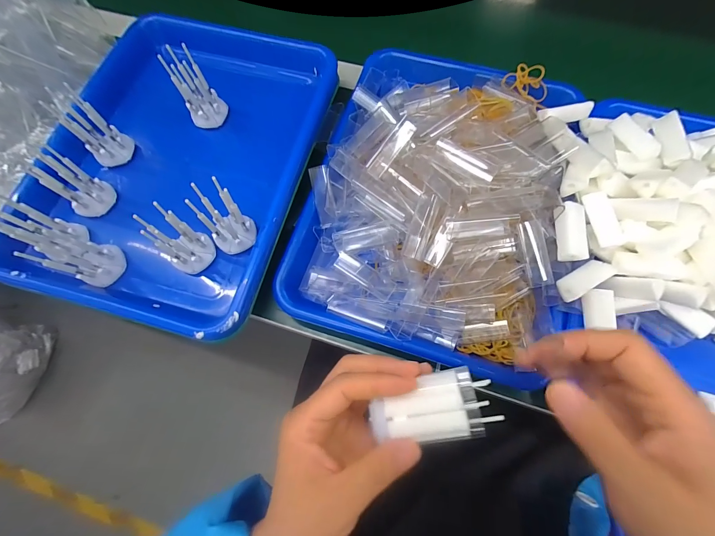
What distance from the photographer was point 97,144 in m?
0.32

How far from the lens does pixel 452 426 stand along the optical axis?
0.600 feet

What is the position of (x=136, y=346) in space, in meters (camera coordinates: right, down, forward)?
(-0.694, 0.246, 1.011)

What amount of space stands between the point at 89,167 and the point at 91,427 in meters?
1.05

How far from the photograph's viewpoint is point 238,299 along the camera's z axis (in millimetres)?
270

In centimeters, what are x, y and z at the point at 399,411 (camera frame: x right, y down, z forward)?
(2.5, 8.5, 19.1)

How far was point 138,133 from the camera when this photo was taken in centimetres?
34.9

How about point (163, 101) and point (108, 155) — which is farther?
point (163, 101)

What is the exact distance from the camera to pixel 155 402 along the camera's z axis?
3.384 feet

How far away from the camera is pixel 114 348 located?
98.7 cm

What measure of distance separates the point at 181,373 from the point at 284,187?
1.01 metres

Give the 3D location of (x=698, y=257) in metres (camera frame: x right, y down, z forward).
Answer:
(0.265, -0.008, 0.250)

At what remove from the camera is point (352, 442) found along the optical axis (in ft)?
0.72

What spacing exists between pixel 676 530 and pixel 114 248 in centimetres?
42.0

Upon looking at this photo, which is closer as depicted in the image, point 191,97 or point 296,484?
point 296,484

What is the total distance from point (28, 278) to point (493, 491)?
481 millimetres

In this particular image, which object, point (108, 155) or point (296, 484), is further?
point (108, 155)

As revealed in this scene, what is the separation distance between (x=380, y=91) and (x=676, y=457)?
0.38 meters

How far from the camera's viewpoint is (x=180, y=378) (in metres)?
1.06

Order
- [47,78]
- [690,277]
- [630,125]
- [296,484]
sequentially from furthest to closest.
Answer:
[47,78] → [630,125] → [690,277] → [296,484]

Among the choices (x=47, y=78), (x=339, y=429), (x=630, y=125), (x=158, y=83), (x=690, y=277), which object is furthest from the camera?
(x=158, y=83)

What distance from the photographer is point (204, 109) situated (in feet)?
1.10

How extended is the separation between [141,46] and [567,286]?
19.71 inches
